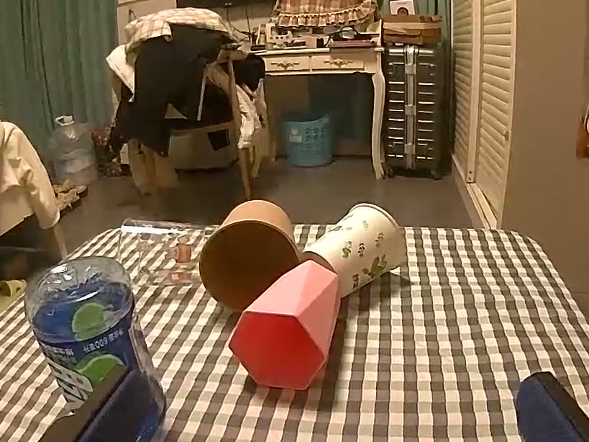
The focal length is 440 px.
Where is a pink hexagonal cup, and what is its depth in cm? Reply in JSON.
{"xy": [288, 329], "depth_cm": 27.6}
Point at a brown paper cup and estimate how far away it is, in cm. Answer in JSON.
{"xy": [249, 257], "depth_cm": 40.6}
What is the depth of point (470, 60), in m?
1.846
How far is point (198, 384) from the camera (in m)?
0.301
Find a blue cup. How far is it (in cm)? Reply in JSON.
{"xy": [87, 329], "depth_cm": 21.7}
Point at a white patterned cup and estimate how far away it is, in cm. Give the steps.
Position in the image: (360, 246)
Edge pixels: (339, 221), (381, 275)
Size in the image = √((381 - 339)² + (275 - 221)²) = 68 px
True size ≈ 6.1 cm
Distance = focal length · true size / size in the image = 440 · 6.1 / 68 = 39.5 cm
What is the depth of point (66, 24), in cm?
269.6
